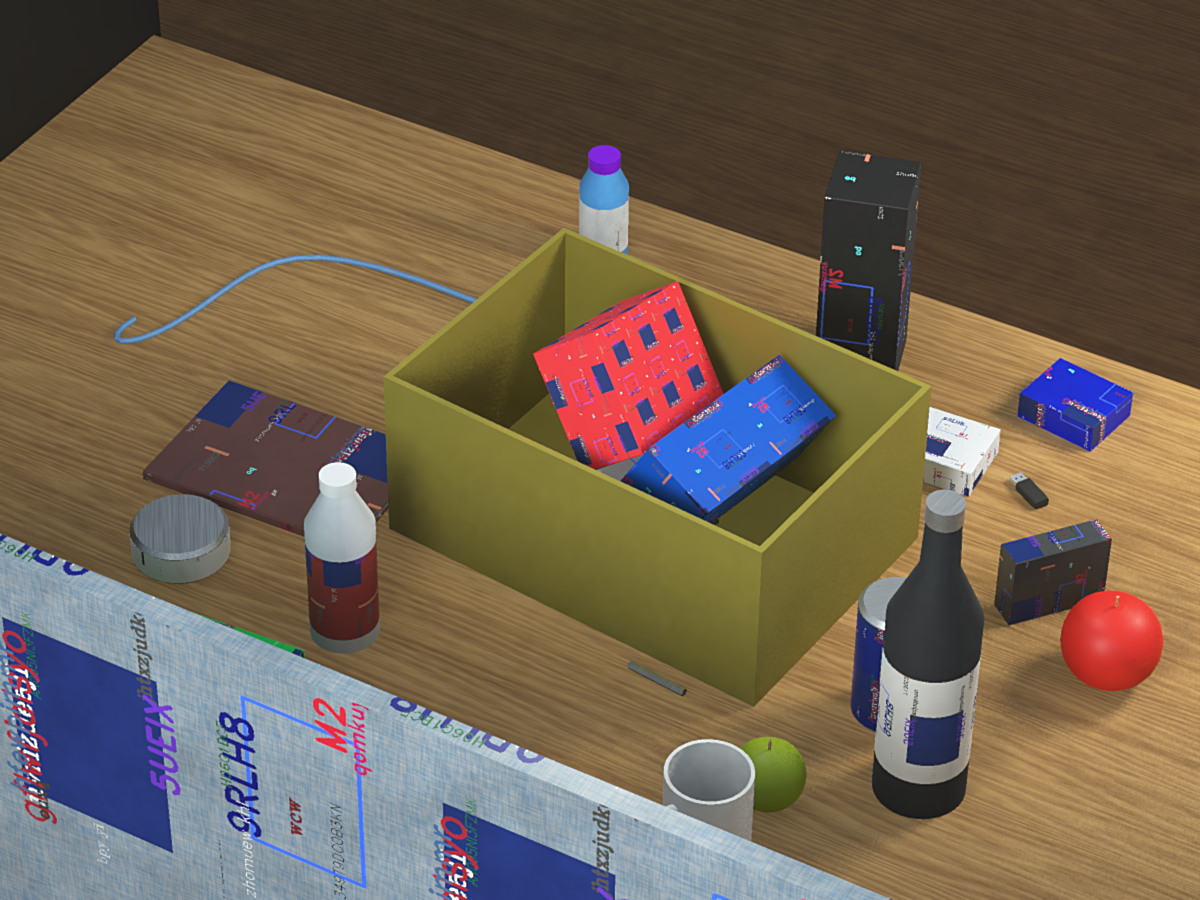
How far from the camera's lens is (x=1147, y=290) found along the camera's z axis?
475.7 centimetres

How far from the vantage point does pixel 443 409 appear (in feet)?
9.731

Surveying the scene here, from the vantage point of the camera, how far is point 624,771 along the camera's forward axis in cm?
287.5

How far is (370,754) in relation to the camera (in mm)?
2515

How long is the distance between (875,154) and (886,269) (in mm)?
1844

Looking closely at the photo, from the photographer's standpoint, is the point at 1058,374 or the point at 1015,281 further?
the point at 1015,281

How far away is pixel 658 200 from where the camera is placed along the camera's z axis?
192.98 inches

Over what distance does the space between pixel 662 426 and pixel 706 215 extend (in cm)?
192.7

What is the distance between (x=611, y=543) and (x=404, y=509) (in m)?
0.229

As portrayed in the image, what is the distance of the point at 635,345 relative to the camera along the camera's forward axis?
2975 mm

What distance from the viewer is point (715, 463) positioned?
294.1 centimetres

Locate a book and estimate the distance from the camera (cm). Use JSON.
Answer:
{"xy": [268, 457], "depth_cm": 315.7}

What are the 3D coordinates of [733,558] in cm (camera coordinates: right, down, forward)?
(10.7, 8.7, 284.9)

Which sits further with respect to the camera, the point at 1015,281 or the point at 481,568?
the point at 1015,281

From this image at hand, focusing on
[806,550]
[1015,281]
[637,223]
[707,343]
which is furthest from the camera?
[1015,281]

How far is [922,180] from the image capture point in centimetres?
494.4

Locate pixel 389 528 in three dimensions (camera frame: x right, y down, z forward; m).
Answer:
(-0.183, 0.068, 3.099)

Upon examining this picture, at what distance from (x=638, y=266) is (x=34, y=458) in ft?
1.854
